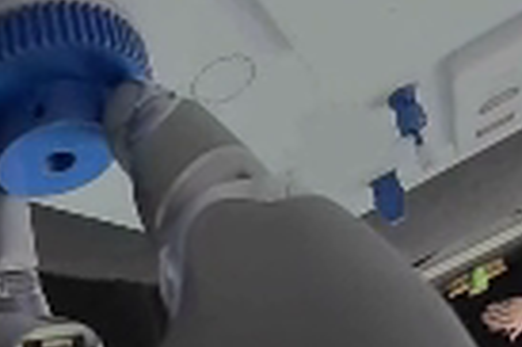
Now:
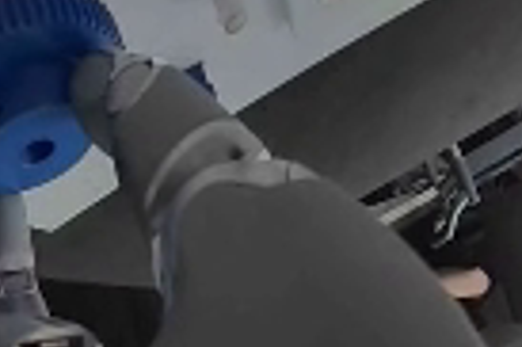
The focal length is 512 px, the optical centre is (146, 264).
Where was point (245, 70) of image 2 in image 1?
[422, 169]
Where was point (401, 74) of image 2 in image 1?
out of view
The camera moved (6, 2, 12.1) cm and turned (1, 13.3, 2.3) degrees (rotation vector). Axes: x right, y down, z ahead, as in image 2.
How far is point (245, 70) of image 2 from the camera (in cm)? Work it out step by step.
Same point in image 1: (422, 169)
Lens distortion: too large to triangulate
Depth ≈ 22.7 cm
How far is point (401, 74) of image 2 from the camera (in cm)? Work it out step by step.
Same point in image 1: out of view, so can't triangulate
Depth ≈ 32.0 cm
